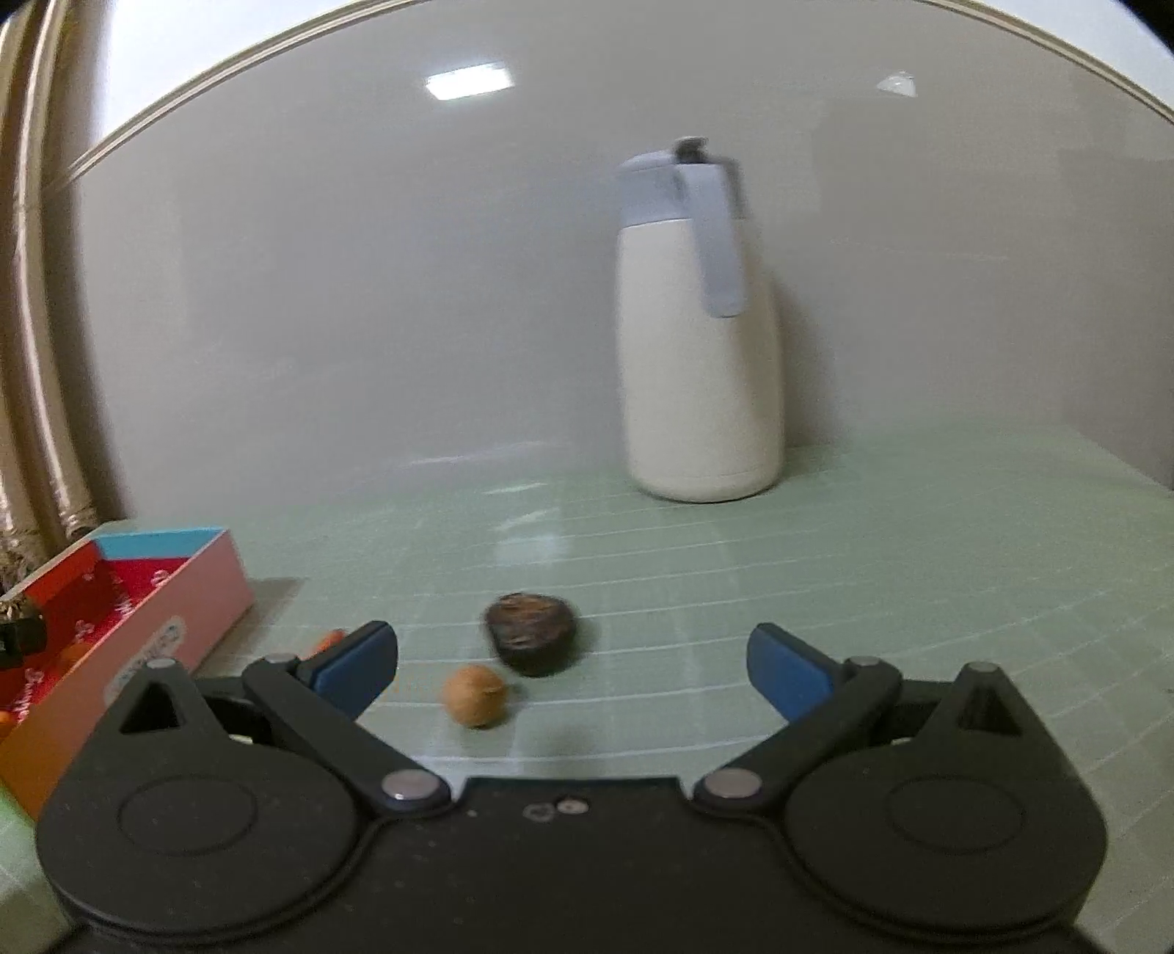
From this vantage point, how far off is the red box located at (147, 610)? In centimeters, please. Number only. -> 22.7
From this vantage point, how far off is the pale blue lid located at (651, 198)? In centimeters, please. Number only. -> 34.8
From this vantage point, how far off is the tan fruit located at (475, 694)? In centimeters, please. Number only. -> 21.1
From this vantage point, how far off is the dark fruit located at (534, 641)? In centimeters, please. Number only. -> 24.2
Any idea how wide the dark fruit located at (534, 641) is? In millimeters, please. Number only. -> 44
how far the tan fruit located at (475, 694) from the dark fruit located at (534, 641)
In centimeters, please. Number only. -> 4.1
